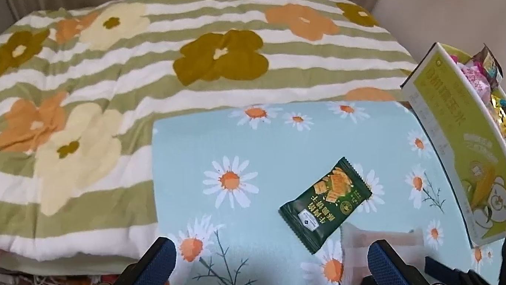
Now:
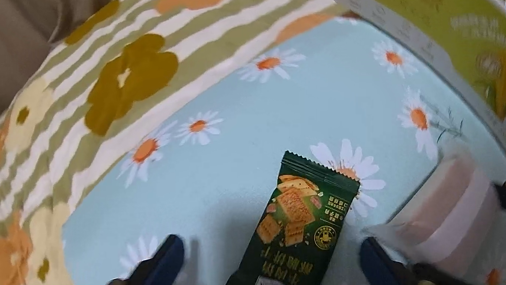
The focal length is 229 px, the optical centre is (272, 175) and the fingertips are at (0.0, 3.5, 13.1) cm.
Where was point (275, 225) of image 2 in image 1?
[324, 187]
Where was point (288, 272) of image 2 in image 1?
[321, 214]
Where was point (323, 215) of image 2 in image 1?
[349, 196]
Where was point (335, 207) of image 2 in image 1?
[356, 196]
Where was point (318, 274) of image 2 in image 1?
[334, 226]
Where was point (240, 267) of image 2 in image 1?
[297, 199]
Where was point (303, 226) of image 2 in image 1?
[337, 195]
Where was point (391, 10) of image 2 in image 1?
[432, 113]
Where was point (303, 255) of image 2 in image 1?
[332, 210]
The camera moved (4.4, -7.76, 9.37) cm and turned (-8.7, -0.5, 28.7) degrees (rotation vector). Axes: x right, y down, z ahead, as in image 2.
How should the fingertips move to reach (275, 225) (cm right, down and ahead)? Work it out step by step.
Match in image 1: (324, 187)
Lens distortion: small
Corrected for the turn = (324, 187) rotated by (8.7, 0.5, -28.7) degrees = (317, 126)
Shift in y = 126 − 225 = -99 px
Pixels from centre = 126 − 175 = -49 px
Depth = (focal length × move down − pixels from centre × move ahead) / shift = (229 × (-7.76) − (-49) × 9.37) / (-99) = (-1777.04 − (-459.13)) / (-99) = -1317.91 / (-99) = 13.3 cm
Right of the camera = (x − centre x) × depth / focal length = (275 − 272) × 13.3 / 229 = 0.2 cm
Down from the camera = (y − centre y) × depth / focal length = (225 − 175) × 13.3 / 229 = 2.9 cm
From the fingertips = (right, down, depth) − fingertips = (0.2, 2.9, 13.3) − (0.0, 3.5, 13.1) = (0.2, -0.6, 0.2) cm
Between the fingers? yes
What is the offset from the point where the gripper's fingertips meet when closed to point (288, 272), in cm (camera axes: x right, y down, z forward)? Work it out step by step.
Match in image 1: (321, 214)
Lens distortion: small
Corrected for the turn = (321, 214) rotated by (8.7, 0.5, -28.7) degrees = (327, 152)
Shift in y = 152 − 272 = -120 px
Pixels from centre = 152 − 175 = -23 px
Depth = (focal length × move down − pixels from centre × move ahead) / shift = (229 × (-7.76) − (-23) × 9.37) / (-120) = (-1777.04 − (-215.51)) / (-120) = -1561.53 / (-120) = 13.0 cm
Right of the camera ≈ 1.0 cm
Down from the camera ≈ 5.8 cm
From the fingertips = (right, down, depth) − fingertips = (1.0, 5.8, 13.0) − (0.0, 3.5, 13.1) = (1.0, 2.3, -0.1) cm
Between the fingers? no
